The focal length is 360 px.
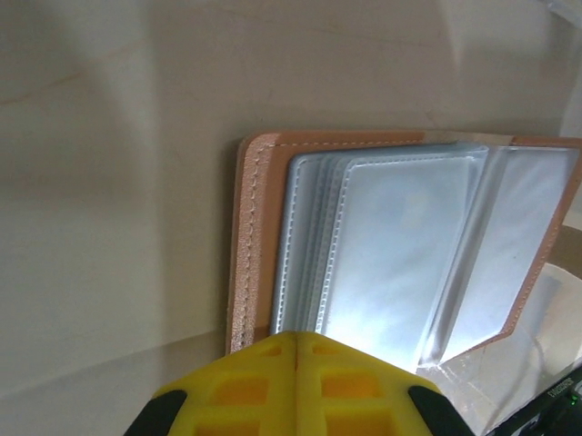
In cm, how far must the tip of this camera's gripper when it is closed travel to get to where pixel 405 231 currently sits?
4.3

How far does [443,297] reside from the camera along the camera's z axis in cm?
13.4

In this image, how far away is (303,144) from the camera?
0.259 feet

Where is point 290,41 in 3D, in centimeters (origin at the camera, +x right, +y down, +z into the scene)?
(0.0, -3.7, 7.5)

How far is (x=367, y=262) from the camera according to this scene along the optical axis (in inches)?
3.77

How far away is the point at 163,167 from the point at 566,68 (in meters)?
0.149

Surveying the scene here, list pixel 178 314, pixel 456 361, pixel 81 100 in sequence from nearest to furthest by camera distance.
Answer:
1. pixel 81 100
2. pixel 178 314
3. pixel 456 361

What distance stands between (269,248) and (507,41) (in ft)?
0.323

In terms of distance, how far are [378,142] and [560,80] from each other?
0.096 m

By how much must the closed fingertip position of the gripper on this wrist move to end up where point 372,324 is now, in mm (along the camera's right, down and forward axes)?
(23, -2, 16)

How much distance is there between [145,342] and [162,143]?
50mm

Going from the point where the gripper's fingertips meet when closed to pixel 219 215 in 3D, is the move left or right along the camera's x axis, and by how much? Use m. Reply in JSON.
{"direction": "left", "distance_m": 0.018}

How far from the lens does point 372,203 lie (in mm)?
87

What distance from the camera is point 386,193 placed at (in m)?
0.088

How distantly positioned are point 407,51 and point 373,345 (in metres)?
0.087

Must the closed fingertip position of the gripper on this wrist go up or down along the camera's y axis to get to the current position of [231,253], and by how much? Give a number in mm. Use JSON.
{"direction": "up", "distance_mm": 26}

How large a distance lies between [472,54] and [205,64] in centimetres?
8.1

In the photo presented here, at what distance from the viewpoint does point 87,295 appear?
0.075 metres

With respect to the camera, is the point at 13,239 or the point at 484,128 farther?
the point at 484,128

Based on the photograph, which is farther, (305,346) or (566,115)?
(566,115)

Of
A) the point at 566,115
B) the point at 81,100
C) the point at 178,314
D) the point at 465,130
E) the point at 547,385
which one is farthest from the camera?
the point at 547,385

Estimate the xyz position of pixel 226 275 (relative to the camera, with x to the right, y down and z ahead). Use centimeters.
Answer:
(-1.7, 1.5, 9.2)

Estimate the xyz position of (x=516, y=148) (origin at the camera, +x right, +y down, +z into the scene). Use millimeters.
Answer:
(75, -23, 118)

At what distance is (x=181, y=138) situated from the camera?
2.83 inches

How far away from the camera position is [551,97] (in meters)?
0.135

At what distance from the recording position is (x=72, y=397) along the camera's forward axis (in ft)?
0.273

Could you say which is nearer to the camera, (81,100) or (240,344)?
(81,100)
